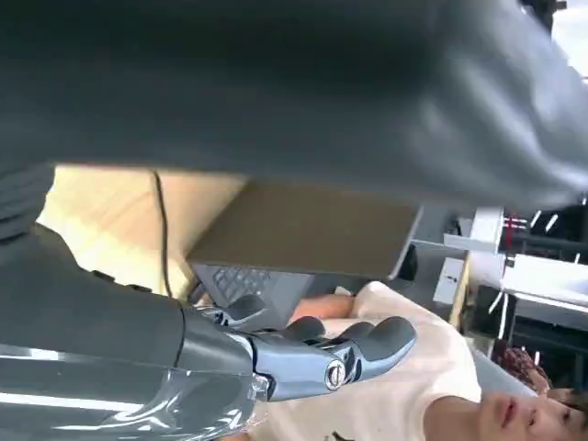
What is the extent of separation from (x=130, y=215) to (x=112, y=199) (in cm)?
2.5

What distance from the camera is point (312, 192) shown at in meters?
0.427

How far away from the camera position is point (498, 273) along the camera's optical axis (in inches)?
112.38

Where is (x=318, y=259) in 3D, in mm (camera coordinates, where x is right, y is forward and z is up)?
(21, 334, -33)

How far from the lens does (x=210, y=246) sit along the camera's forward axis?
43.9 cm

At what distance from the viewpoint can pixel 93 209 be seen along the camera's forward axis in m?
0.359

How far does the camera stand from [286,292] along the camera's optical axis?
1.994 ft

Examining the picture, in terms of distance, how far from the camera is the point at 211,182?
1.550ft

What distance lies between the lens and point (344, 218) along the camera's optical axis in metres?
0.360

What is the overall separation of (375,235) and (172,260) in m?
0.231

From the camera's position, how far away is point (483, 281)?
291.9 cm

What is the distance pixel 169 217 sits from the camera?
0.425 m

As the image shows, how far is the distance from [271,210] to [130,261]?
0.497 ft

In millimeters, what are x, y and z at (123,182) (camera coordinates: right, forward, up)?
(-159, 378, 36)

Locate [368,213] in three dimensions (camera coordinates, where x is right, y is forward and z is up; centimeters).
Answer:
(6.6, 34.9, 0.6)
